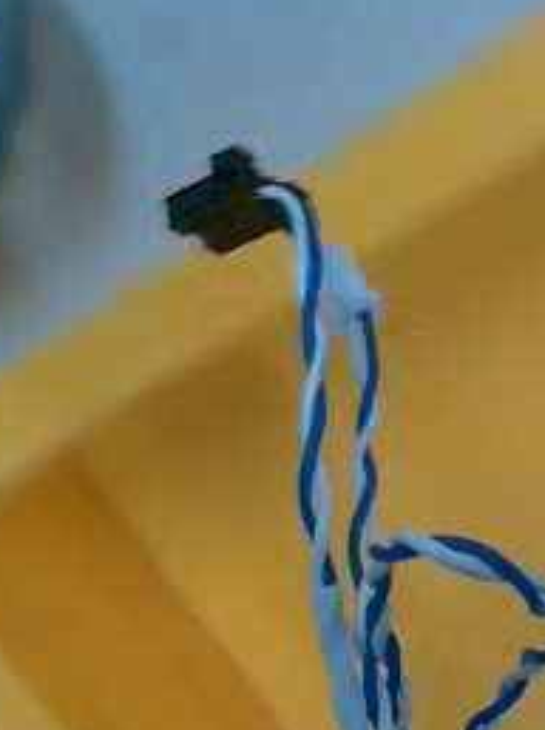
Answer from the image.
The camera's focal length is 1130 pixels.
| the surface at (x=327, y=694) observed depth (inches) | 11.1 |
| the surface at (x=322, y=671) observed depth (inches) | 11.0 |
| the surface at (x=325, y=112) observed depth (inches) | 9.6 |
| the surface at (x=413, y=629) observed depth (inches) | 10.7 |
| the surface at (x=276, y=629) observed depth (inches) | 10.9 |
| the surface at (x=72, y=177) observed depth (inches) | 10.0 |
